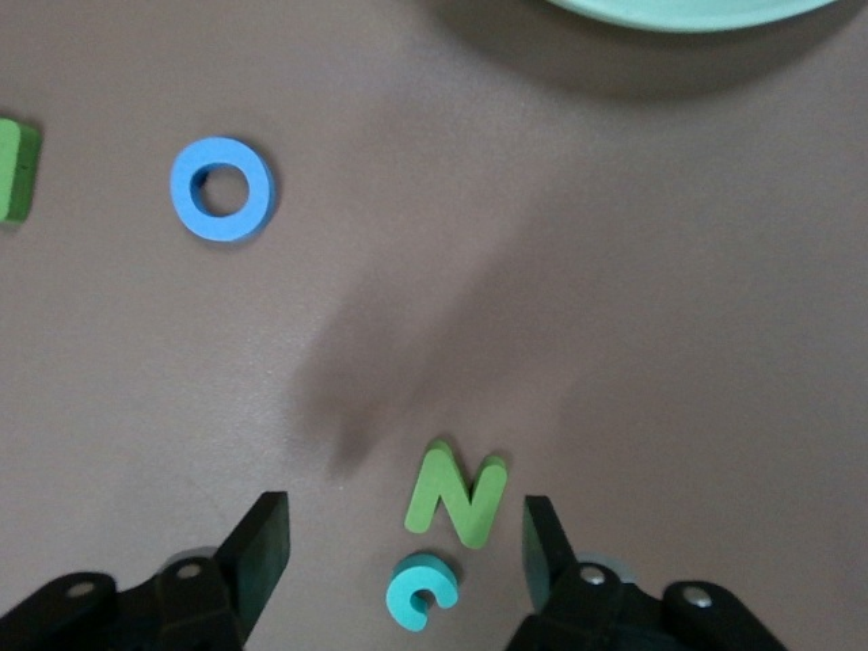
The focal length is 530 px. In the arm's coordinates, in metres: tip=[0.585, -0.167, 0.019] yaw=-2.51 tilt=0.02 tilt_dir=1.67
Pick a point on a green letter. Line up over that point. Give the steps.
Green letter: at (441, 482)
Going straight down, the gripper lands at: (409, 505)
Error right in the picture ~ 0.011 m
Error up in the picture ~ 0.009 m
Picture right, in the arm's axes = (cos(yaw), sin(yaw)) = (cos(-2.51), sin(-2.51)) = (-0.807, -0.590)
Picture up, in the arm's axes = (-sin(yaw), cos(yaw)) = (0.590, -0.807)
Move = error right * picture right + error up * picture up = 0.011 * (-0.807, -0.590) + 0.009 * (0.590, -0.807) = (-0.004, -0.014) m
New position = tip + move = (0.585, -0.167) + (-0.004, -0.014) = (0.581, -0.181) m
Distance to move = sqrt((-0.004)**2 + (-0.014)**2) = 0.015 m
Lined up before the move (within 0.02 m)? 0.015 < 0.02, so yes
